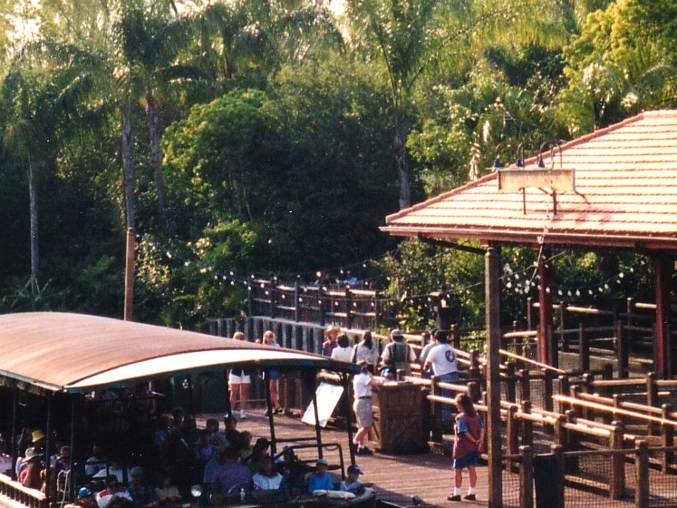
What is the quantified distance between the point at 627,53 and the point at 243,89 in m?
14.4

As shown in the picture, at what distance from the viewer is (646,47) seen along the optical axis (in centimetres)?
3587

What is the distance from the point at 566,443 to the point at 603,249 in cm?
318

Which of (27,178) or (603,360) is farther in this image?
(27,178)

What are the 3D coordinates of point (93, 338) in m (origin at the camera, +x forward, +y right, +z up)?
(19.25, -3.13, -1.08)

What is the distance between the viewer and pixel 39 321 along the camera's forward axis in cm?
2244

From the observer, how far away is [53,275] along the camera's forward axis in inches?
1871

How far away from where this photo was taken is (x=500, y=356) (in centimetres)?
2099

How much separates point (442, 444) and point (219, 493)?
16.4ft

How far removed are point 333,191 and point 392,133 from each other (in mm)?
2432

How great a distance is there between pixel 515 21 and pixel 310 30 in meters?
6.24

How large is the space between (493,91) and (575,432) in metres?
17.1

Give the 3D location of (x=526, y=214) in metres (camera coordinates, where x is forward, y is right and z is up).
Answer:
(21.21, 2.64, 0.55)

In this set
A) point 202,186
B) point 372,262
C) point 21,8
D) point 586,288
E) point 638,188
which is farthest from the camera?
point 21,8

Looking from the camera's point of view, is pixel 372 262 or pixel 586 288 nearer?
pixel 586 288

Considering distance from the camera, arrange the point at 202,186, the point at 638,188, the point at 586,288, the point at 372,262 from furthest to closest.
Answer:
1. the point at 202,186
2. the point at 372,262
3. the point at 586,288
4. the point at 638,188

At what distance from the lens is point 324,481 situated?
16.9m

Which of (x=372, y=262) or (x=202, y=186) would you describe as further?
(x=202, y=186)

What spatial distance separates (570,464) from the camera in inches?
713

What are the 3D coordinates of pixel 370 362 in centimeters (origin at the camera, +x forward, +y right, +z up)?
(2332, 49, -167)

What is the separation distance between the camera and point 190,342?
18441 mm

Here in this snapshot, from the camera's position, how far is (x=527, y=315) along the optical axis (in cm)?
2872

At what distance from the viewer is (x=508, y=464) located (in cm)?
1857
